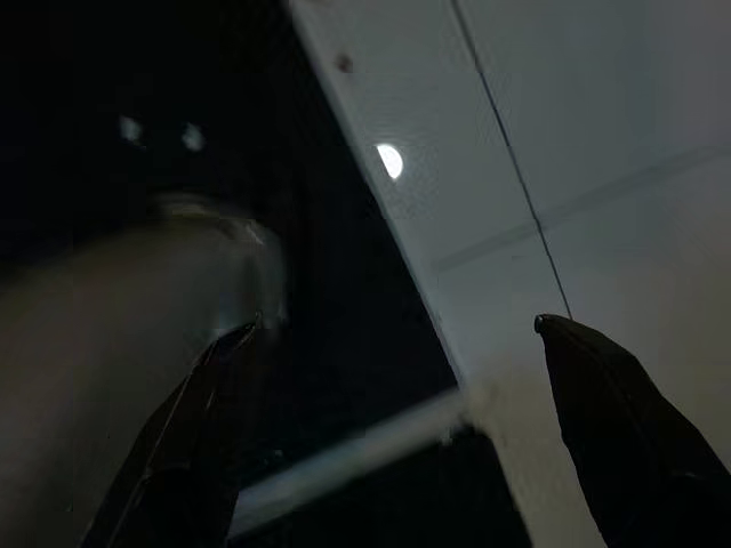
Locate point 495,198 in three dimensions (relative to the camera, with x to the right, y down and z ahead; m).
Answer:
(0.186, -0.099, 0.661)

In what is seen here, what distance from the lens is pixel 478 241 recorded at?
2.183 feet

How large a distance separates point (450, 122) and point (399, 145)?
7.9 cm

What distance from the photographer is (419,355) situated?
66.8 cm

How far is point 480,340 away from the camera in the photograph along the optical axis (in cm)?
68.0

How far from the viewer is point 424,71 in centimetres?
63.0

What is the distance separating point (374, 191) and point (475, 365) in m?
0.296

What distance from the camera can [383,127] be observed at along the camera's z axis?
63.0 centimetres

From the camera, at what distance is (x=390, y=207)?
2.105ft

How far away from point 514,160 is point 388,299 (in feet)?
0.877

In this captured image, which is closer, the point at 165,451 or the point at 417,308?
the point at 165,451

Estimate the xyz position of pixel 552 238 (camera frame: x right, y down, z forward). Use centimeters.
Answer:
(27.4, -4.3, 67.6)

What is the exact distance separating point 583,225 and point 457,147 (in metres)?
0.222

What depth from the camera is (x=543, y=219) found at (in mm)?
673

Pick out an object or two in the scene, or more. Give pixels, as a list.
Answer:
- white floor tiles (570, 148)

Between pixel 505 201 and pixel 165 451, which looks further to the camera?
pixel 505 201

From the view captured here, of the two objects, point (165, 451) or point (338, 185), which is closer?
point (165, 451)

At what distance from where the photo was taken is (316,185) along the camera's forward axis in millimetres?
621
